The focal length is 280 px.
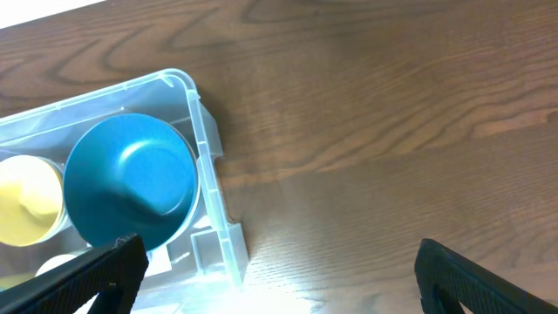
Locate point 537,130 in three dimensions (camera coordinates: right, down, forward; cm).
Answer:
(35.9, -3.5, 38.5)

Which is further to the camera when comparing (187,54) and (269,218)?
(187,54)

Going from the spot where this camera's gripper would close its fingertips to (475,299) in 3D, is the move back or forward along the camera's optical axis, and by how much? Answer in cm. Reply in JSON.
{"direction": "back", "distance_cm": 2.9}

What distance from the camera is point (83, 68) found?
45.8 centimetres

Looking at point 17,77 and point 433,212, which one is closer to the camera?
point 433,212

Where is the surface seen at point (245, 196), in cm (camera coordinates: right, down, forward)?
(-4.6, 6.0, 41.7)

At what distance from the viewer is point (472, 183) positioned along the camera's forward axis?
38.8 centimetres

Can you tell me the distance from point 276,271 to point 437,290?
350 millimetres

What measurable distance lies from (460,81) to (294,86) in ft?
0.78

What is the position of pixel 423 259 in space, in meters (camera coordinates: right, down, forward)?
(0.047, 0.033, 0.089)

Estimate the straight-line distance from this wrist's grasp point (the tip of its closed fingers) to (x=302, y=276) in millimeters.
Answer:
336

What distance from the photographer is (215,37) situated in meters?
0.44

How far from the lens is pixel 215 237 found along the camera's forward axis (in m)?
0.41

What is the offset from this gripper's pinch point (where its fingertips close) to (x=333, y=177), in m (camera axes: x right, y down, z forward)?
(0.082, -0.004, 0.312)

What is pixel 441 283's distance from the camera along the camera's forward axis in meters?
0.08

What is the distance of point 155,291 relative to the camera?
1.368 ft

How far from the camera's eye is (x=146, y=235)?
36.4 cm

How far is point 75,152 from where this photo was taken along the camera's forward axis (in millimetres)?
339

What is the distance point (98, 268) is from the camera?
2.96 inches

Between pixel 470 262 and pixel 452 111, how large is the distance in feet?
1.28

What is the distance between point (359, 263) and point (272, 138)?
216 millimetres

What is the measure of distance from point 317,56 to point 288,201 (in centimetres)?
22.0

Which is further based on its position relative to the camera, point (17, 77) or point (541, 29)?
point (17, 77)

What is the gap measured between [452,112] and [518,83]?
0.319ft

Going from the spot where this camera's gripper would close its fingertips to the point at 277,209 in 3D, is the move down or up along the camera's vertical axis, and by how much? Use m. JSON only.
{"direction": "down", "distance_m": 0.043}
